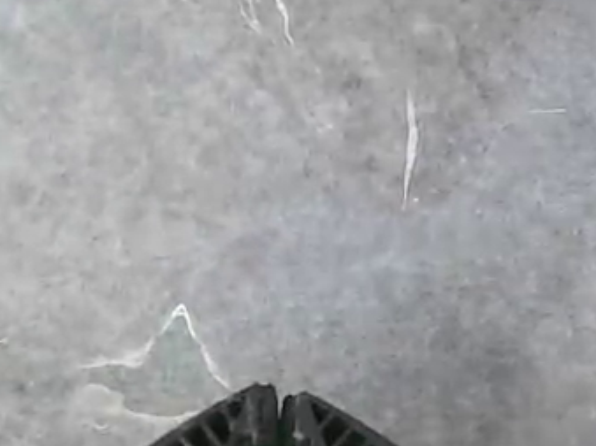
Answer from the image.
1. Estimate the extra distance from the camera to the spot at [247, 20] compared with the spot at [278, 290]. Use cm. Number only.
3.0
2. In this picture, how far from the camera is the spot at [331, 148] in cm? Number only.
18.3
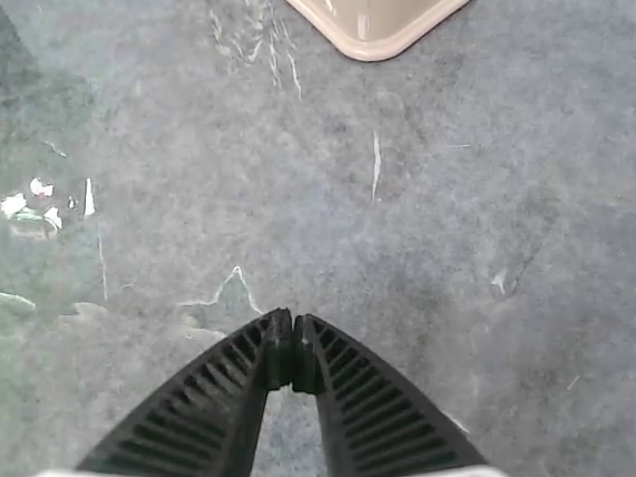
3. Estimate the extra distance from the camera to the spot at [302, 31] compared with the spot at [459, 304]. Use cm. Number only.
4.8
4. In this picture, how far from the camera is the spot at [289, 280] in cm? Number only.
17.7
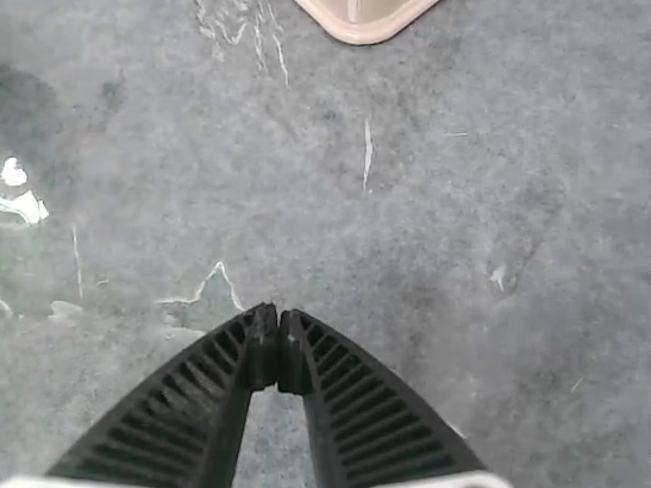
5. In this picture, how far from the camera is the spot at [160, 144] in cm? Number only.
19.9
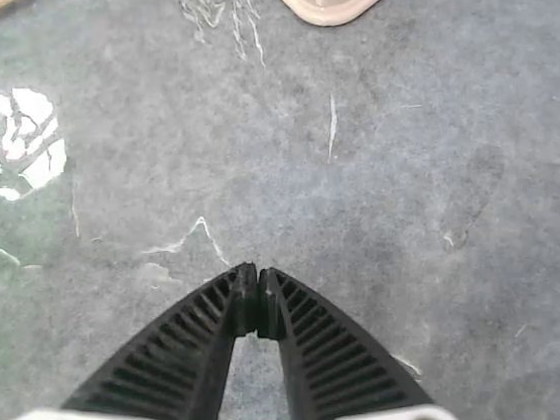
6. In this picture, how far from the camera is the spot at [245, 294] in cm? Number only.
11.7
